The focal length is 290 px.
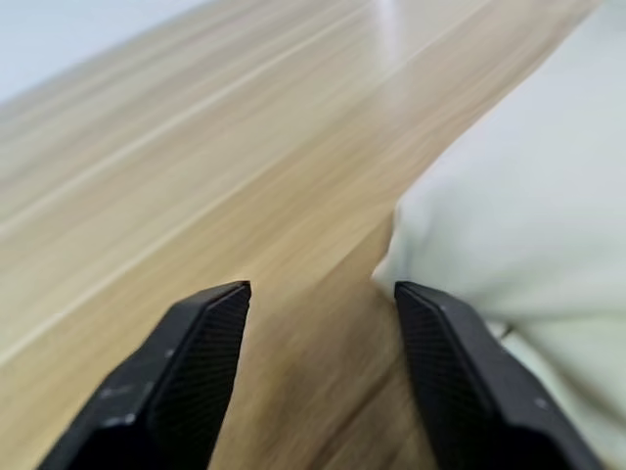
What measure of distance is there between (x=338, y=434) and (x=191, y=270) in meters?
0.094

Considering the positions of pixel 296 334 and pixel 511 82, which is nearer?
pixel 296 334

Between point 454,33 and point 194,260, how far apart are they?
0.768 feet

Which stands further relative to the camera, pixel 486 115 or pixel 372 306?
pixel 486 115

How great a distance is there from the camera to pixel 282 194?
15.2 centimetres

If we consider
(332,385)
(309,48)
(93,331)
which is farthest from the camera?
(309,48)

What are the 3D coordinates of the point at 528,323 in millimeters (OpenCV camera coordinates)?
(57, 18, 81)

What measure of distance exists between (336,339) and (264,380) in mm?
28

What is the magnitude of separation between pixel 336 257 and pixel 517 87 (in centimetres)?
13.0

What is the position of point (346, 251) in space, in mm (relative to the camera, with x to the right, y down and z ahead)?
(12, -2, 122)

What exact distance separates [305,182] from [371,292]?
0.074 meters

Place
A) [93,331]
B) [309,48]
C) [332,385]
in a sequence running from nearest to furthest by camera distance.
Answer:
[332,385] → [93,331] → [309,48]

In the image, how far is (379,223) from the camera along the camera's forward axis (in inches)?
4.97

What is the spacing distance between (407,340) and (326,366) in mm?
28

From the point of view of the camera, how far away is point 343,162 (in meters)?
0.157

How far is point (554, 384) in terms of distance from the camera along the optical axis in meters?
0.075

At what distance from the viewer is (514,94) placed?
145mm

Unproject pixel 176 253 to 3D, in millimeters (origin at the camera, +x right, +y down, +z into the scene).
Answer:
(-70, -1, 146)

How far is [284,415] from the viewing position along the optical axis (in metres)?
0.092

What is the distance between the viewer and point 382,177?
0.469ft

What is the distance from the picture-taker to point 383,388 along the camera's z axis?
9.1cm

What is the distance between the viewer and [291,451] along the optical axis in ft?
0.284
